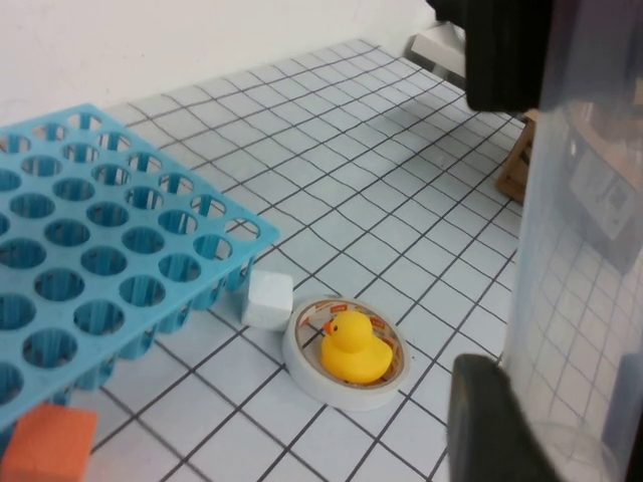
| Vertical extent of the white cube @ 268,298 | 2.8 cm |
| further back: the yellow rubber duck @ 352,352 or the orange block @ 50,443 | the yellow rubber duck |
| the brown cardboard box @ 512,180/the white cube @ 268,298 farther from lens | the brown cardboard box |
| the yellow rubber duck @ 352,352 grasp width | 5.1 cm |
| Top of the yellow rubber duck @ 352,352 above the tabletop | 3.9 cm |
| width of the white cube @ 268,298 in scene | 3.5 cm |
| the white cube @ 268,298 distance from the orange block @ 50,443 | 17.5 cm |
